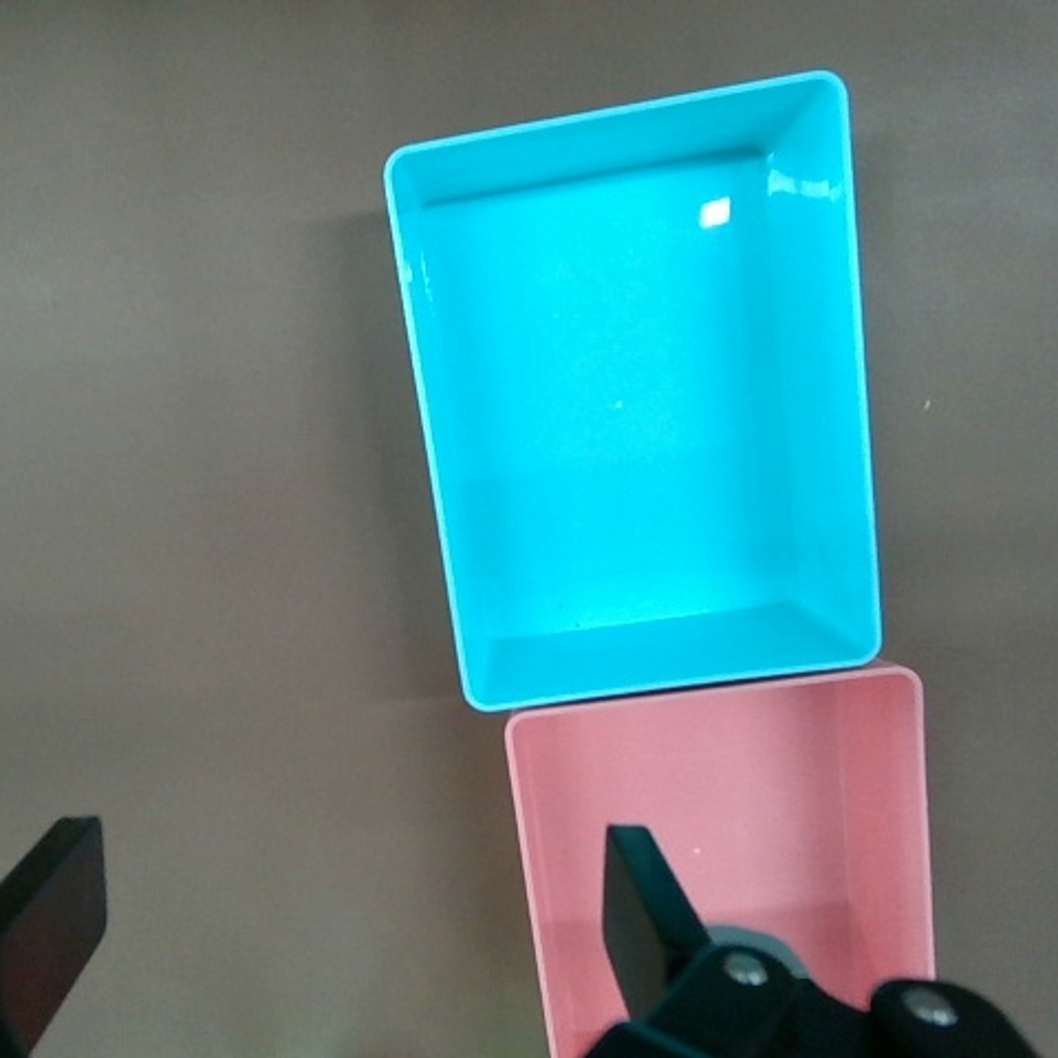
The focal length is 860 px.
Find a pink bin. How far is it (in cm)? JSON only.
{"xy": [776, 792], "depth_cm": 59.6}
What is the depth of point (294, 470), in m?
0.591
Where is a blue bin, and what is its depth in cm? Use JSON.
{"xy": [635, 314], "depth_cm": 55.8}
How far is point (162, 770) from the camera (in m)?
0.633
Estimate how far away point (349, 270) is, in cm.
56.7
